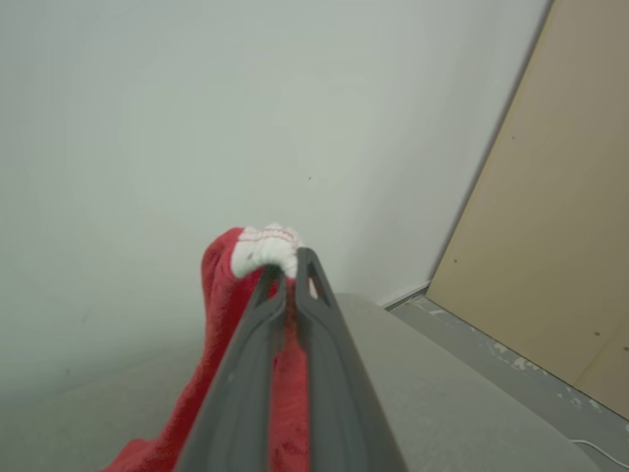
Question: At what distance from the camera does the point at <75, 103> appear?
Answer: 12.8 in

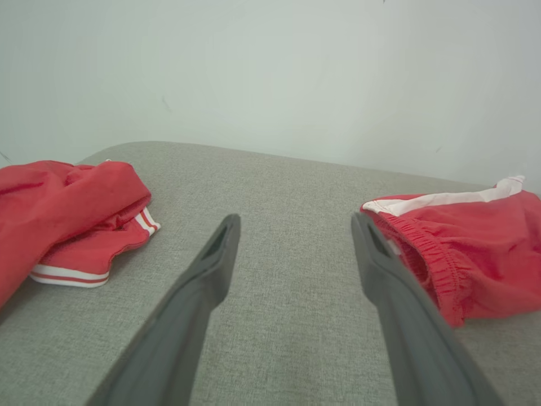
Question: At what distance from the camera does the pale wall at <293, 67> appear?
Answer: 20.7 in

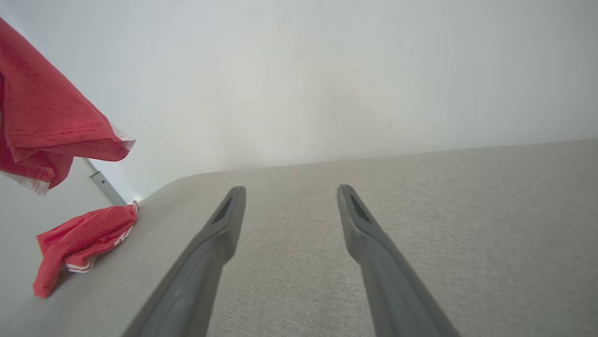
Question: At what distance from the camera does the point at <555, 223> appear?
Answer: 7.1 in

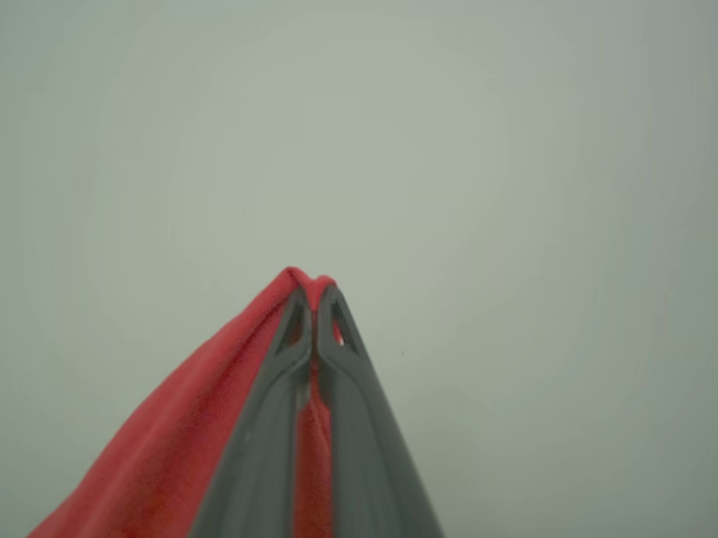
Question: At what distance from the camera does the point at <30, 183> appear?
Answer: 17.8 in

